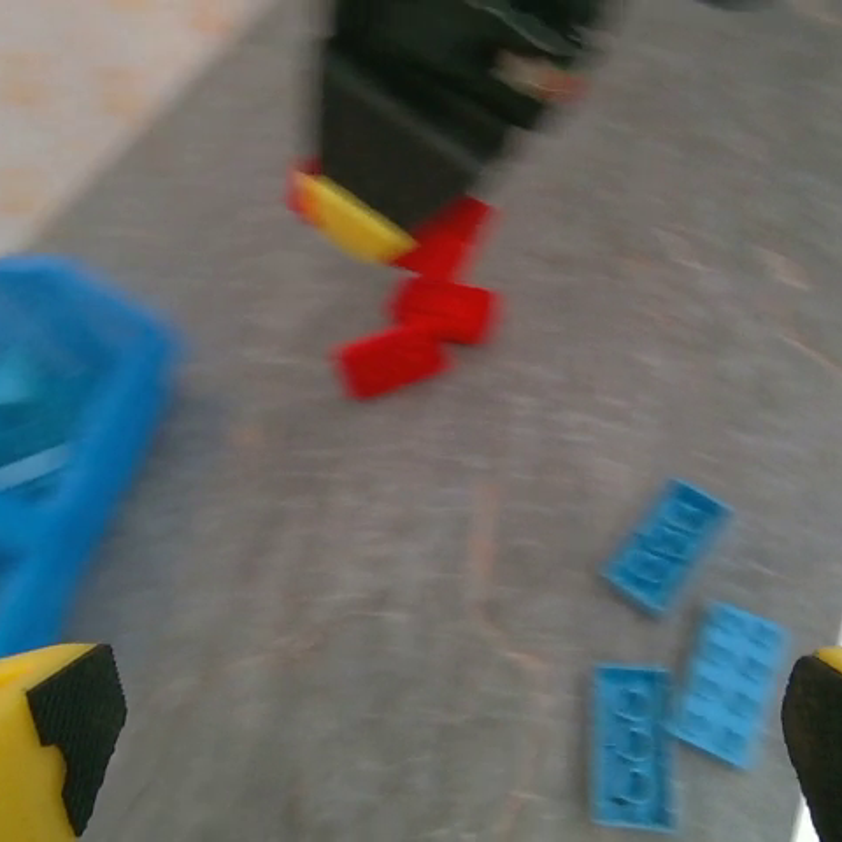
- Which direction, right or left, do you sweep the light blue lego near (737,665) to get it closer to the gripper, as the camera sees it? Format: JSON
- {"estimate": "left"}
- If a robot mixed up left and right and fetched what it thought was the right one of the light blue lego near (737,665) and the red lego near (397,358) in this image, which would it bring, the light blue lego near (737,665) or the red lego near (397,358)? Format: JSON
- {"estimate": "the red lego"}
